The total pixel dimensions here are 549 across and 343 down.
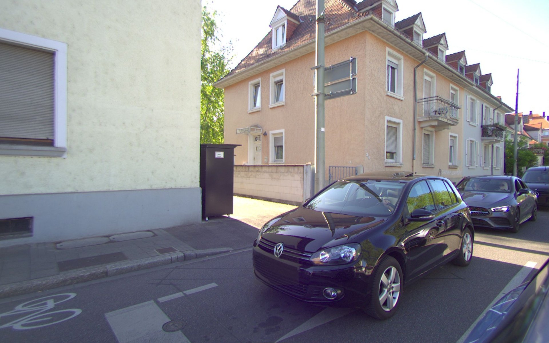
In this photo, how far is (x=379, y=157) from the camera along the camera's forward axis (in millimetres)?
12820

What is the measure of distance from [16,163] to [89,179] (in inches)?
44.9

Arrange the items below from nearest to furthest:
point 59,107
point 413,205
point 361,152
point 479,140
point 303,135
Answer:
point 413,205
point 59,107
point 361,152
point 303,135
point 479,140

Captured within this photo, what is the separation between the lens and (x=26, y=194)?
5029 mm

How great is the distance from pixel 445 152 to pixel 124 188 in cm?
1847

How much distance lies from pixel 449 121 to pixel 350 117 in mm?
7656

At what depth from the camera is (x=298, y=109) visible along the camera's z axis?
49.7ft

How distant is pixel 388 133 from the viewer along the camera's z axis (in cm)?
1359

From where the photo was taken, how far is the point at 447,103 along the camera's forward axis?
15424mm

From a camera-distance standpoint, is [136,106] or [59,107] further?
[136,106]

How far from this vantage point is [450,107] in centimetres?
1572

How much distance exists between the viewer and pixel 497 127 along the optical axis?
2299cm

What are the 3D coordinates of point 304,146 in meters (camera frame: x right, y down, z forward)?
(1.77, -1.09, 14.77)

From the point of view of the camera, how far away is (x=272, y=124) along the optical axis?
1678 cm

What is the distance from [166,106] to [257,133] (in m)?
11.7

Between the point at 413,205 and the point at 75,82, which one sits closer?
the point at 413,205

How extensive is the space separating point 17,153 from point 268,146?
1289 cm

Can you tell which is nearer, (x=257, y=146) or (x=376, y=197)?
(x=376, y=197)

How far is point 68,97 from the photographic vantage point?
17.8 ft

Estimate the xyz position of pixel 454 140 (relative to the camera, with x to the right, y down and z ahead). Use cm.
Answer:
(1261, -183, 1952)

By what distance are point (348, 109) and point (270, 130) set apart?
5.43 m

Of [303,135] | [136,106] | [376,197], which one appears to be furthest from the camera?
[303,135]

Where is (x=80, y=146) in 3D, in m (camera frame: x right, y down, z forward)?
(-3.75, -0.41, 5.59)
